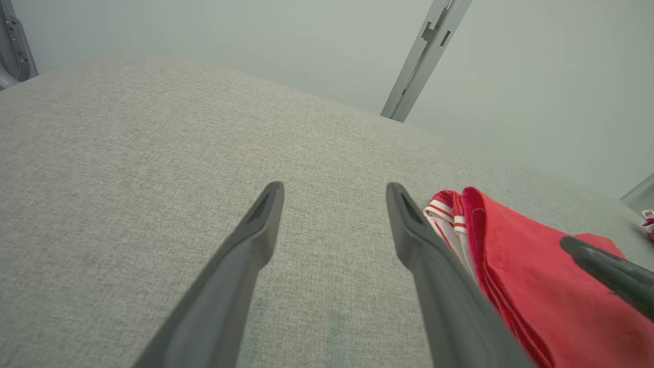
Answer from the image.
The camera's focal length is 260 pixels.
depth to the spot at [406, 77] = 656 millimeters
depth at the spot at [274, 157] = 245 millimeters
the spot at [55, 312] → the spot at [406, 77] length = 725 millimeters
true distance the spot at [308, 48] to the spot at [58, 174] = 570 millimeters
